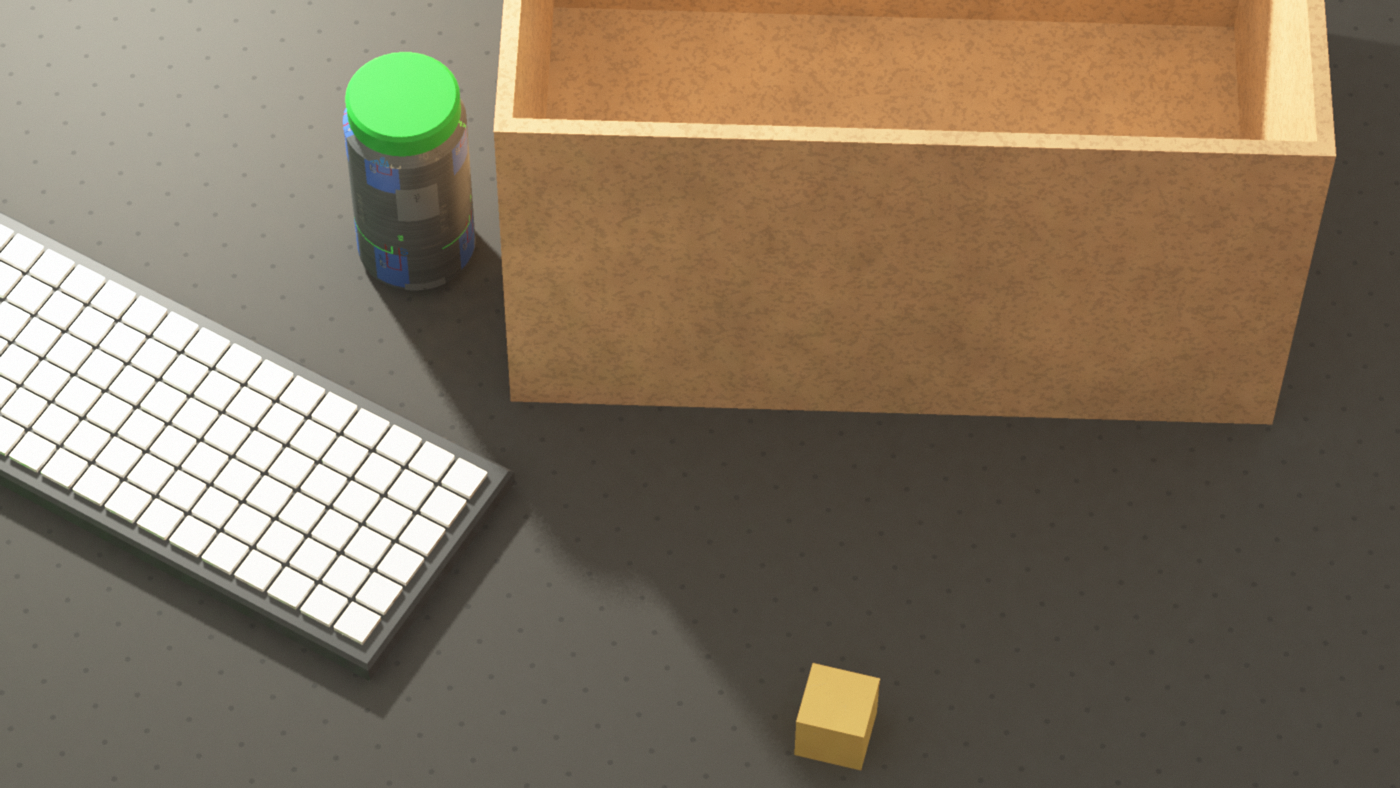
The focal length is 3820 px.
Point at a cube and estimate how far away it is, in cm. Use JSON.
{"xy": [836, 716], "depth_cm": 177.5}
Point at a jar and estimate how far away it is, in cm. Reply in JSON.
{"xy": [409, 171], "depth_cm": 185.7}
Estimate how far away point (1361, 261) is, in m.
1.961
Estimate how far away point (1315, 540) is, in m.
1.867
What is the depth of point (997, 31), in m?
2.040
